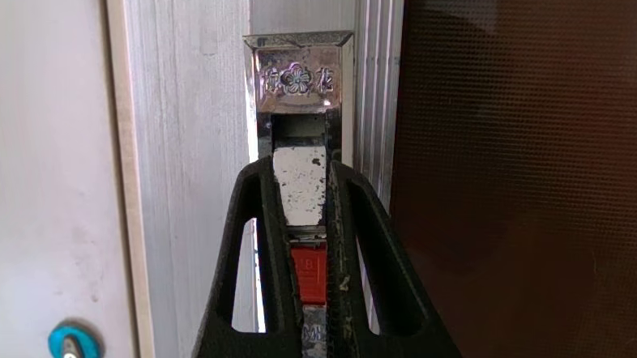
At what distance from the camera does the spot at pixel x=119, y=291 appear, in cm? 42.4 cm
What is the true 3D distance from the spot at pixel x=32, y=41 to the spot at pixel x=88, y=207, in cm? 13.3 cm
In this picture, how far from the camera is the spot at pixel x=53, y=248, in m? 0.418 m
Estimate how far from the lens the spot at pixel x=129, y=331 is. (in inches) 17.2 in
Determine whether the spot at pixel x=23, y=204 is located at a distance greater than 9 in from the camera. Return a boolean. true
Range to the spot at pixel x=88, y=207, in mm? 403 mm
